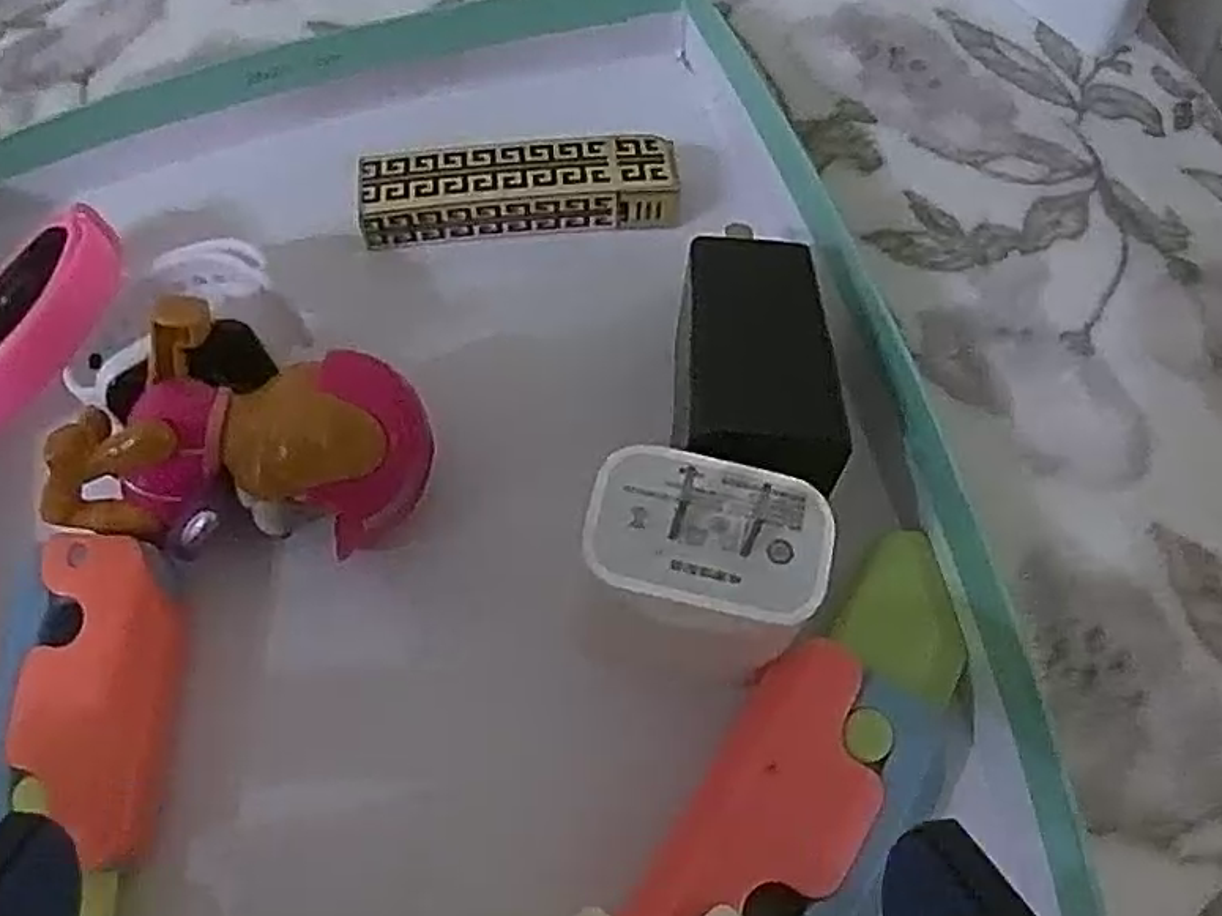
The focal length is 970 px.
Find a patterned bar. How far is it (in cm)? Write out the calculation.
Location: (521, 188)
Edges: (356, 201), (679, 178)
Size in pixels = sqrt((679 - 356)^2 + (201 - 178)^2) = 324 px
Real size ≈ 8.0 cm
Distance from the camera = focal length * real size / size in pixels = 970 * 8.0 / 324 = 24.0 cm
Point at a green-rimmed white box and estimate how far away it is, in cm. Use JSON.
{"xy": [456, 530], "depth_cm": 20.9}
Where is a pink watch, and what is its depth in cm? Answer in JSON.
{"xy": [24, 327], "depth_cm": 20.5}
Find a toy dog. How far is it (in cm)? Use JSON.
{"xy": [268, 421], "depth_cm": 18.3}
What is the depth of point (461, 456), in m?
0.216
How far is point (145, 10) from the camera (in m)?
0.301
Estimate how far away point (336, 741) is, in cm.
19.4
